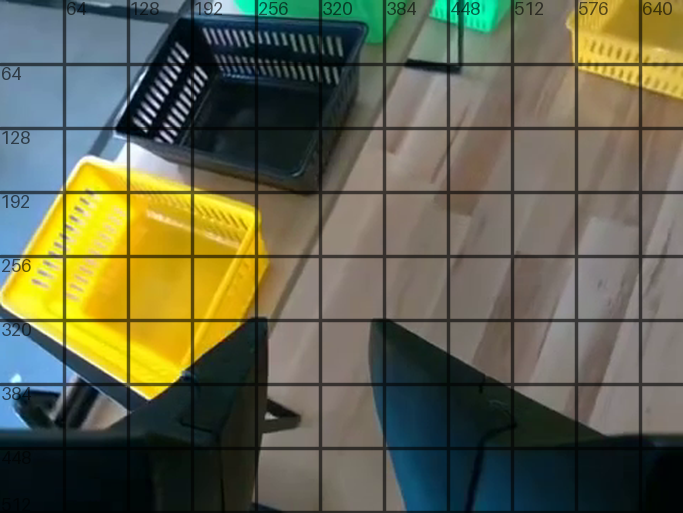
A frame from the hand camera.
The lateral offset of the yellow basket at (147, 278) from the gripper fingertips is 11 cm left.
